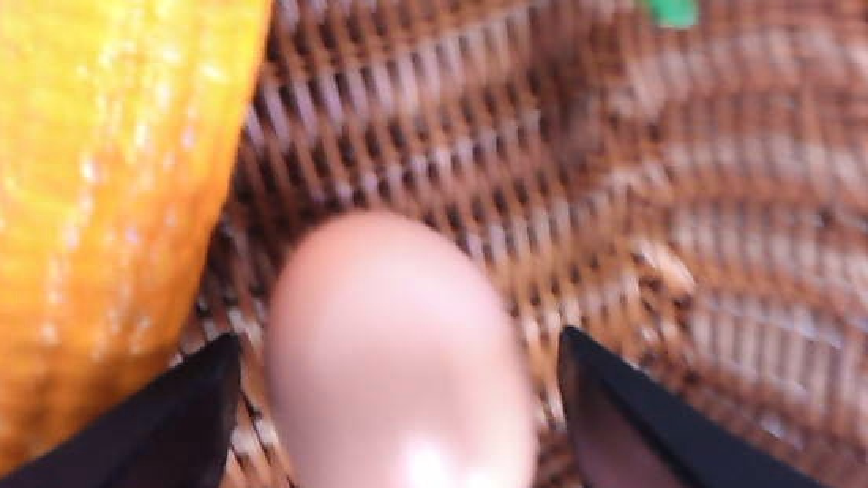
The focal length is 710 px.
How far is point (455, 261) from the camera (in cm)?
12.5
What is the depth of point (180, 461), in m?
0.10
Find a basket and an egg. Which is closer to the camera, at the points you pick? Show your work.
Basket: pixel (676, 193), depth ≈ 15.4 cm
Egg: pixel (398, 381), depth ≈ 11.0 cm
Depths: 11.0 < 15.4
Closer to the camera: egg
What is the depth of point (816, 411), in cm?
14.3
